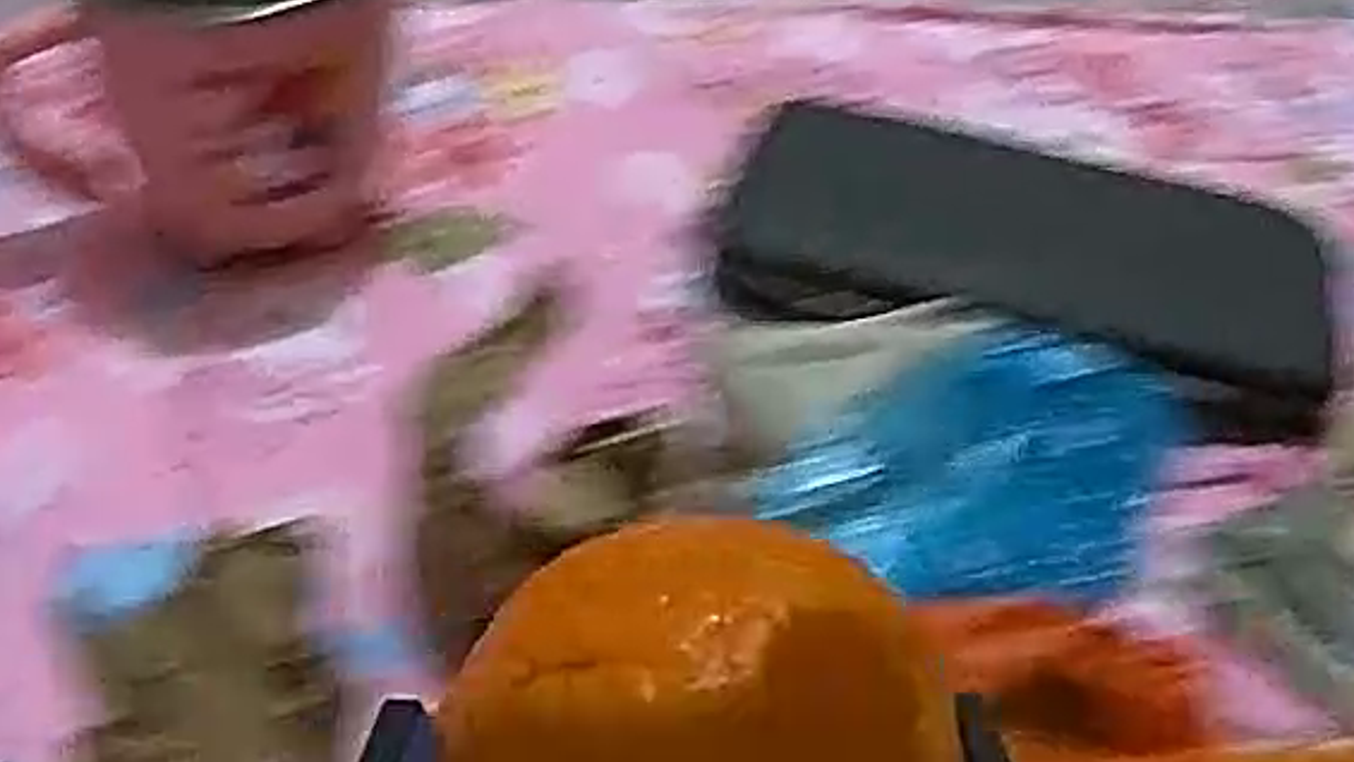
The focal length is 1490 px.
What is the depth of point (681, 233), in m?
0.357
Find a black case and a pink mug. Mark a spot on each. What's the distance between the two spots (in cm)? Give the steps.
Black case: at (856, 209), depth ≈ 34.6 cm
Pink mug: at (283, 123), depth ≈ 31.3 cm
Difference in the image plane ≈ 12.9 cm
Depth difference = 34.6 - 31.3 = 3.3 cm
Distance = sqrt(difference in the image plane^2 + depth difference^2) = sqrt(12.9^2 + 3.3^2) = 13.3 cm
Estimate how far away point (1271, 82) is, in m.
0.443
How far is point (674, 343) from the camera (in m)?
0.328
